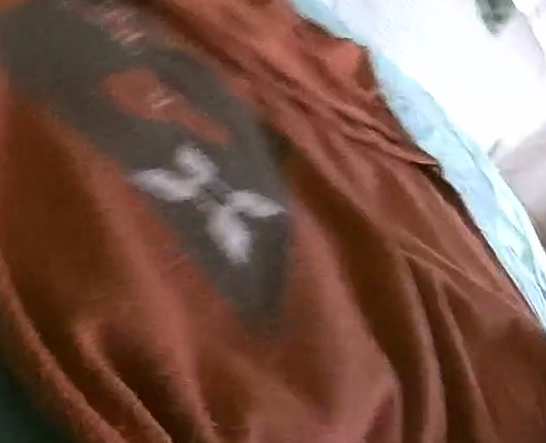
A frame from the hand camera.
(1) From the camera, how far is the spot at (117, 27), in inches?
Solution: Close to 9.9 inches.
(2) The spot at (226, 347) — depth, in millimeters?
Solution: It's about 150 millimeters away.
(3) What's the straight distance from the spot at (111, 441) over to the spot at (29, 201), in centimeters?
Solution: approx 7.1 centimeters
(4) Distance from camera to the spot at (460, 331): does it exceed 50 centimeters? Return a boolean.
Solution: False
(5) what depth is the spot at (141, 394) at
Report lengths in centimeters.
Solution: Looks like 11.5 centimeters.
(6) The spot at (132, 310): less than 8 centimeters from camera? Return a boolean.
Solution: False
